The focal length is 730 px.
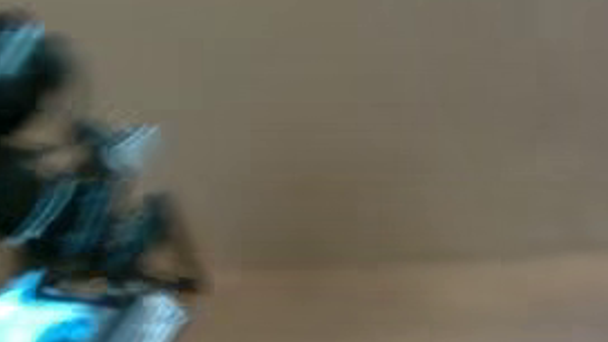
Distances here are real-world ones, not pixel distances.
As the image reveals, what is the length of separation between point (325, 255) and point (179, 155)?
9.13 inches

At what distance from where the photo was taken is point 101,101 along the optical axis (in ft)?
3.06

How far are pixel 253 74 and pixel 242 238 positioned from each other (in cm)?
25.7

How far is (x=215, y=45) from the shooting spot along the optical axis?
83.4 cm

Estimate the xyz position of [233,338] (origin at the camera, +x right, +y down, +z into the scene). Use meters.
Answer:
(-0.091, 0.210, 0.914)

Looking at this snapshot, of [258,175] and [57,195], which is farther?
[258,175]

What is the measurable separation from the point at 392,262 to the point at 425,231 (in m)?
0.07

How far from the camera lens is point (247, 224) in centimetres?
98.1

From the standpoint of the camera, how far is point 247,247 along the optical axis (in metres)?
1.00

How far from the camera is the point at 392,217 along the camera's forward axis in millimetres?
896

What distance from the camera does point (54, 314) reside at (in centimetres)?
88.7

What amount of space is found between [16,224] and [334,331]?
0.49 metres

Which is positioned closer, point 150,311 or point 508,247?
point 508,247

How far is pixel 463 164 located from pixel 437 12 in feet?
0.58

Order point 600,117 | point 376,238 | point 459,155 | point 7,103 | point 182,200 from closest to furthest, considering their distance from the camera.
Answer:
point 7,103 < point 600,117 < point 459,155 < point 376,238 < point 182,200

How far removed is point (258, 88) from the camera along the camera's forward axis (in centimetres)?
84.8

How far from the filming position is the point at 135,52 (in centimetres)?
87.3

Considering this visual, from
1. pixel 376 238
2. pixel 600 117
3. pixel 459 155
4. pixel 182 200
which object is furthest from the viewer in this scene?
pixel 182 200

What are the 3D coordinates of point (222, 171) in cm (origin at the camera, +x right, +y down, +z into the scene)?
(-10.8, 0.0, 93.8)

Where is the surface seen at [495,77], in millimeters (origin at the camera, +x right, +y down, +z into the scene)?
(188, -95, 755)

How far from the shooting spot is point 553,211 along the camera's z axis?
2.698 feet

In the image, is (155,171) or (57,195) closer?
(57,195)

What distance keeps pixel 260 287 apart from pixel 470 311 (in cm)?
29.1
